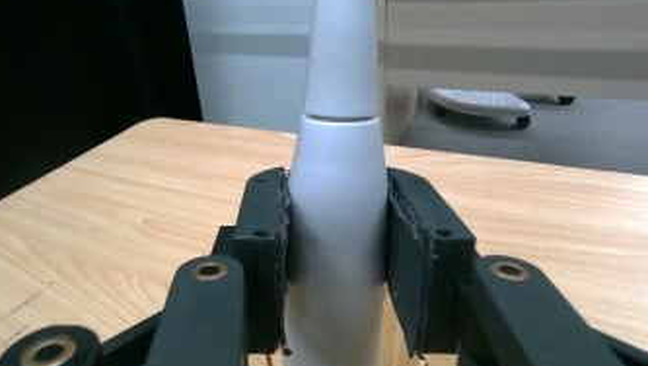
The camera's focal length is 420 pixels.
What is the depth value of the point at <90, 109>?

127.2 cm.

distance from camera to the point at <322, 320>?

9.6 cm.

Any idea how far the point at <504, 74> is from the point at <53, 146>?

133.4 cm.

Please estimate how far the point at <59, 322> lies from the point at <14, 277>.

6.9 cm.

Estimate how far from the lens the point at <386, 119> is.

146.7 cm.

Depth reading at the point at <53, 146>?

118.8 cm.

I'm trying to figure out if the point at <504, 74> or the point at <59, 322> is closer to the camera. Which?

The point at <59, 322>.

